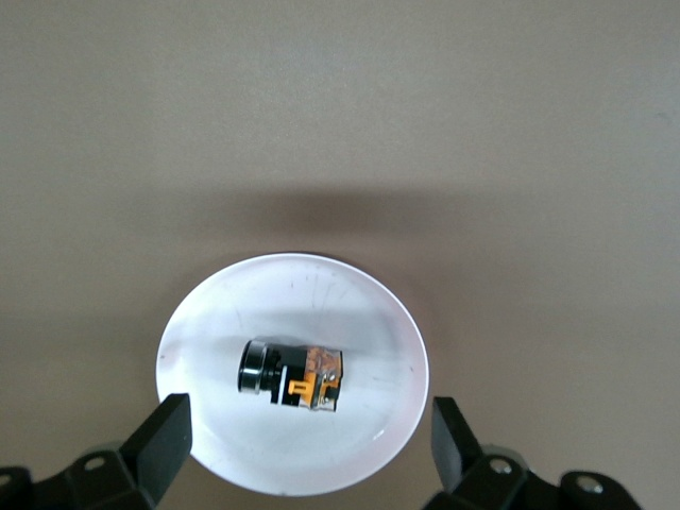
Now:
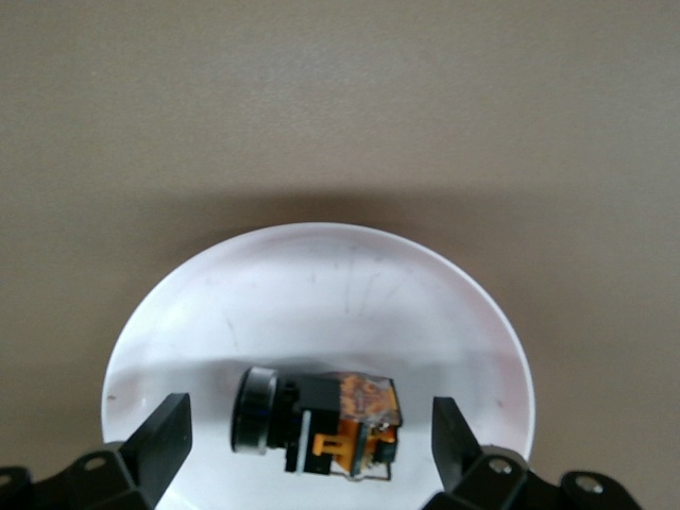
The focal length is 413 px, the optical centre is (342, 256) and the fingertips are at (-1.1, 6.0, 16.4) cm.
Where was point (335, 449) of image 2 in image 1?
[301, 391]
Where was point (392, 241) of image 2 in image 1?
[343, 267]
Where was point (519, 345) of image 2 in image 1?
[421, 338]
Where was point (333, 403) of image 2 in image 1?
[302, 363]
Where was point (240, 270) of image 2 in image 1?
[245, 279]
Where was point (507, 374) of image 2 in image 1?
[416, 352]
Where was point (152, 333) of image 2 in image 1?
[187, 318]
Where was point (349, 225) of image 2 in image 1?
[315, 256]
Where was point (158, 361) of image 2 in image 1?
[191, 336]
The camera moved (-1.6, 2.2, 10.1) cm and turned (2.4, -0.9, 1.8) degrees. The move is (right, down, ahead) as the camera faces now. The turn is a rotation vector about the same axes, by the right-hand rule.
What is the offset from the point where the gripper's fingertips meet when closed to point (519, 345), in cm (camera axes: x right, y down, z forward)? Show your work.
Same point in image 1: (421, 338)
Lens distortion: small
Corrected for the turn = (421, 338) rotated by (-2.4, 0.9, -1.8) degrees = (431, 354)
Shift in x = 431 - 519 = -88 px
Pixels from centre = 431 - 342 = 89 px
Depth = (focal length · move right - pixels from centre · move ahead) / shift = (413 · (-1.6) - 89 · 10.1) / (-88) = (-660.8 - 898.9) / (-88) = -1559.7 / (-88) = 17.7 cm
Right of the camera = (x - centre x) · depth / focal length = (519 - 342) · 17.7 / 413 = 7.6 cm
Down from the camera = (y - centre y) · depth / focal length = (345 - 256) · 17.7 / 413 = 3.8 cm
From the fingertips = (right, down, depth) - fingertips = (7.6, 3.8, 17.7) - (-1.1, 6.0, 16.4) = (8.7, -2.2, 1.3) cm
Would closing now pinch that exact spot? no
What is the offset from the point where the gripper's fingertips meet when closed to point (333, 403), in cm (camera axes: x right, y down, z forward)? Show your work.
Same point in image 1: (302, 363)
Lens distortion: small
Corrected for the turn = (302, 363) rotated by (-2.4, 0.9, -1.8) degrees = (312, 383)
Shift in x = 312 - 333 = -21 px
Pixels from centre = 312 - 342 = -30 px
Depth = (focal length · move right - pixels from centre · move ahead) / shift = (413 · (-1.6) - (-30) · 10.1) / (-21) = (-660.8 - (-303)) / (-21) = -357.8 / (-21) = 17.0 cm
Right of the camera = (x - centre x) · depth / focal length = (333 - 342) · 17.0 / 413 = -0.4 cm
Down from the camera = (y - centre y) · depth / focal length = (403 - 256) · 17.0 / 413 = 6.1 cm
From the fingertips = (right, down, depth) - fingertips = (-0.4, 6.1, 17.0) - (-1.1, 6.0, 16.4) = (0.7, 0.1, 0.6) cm
Would closing now pinch that exact spot? maybe
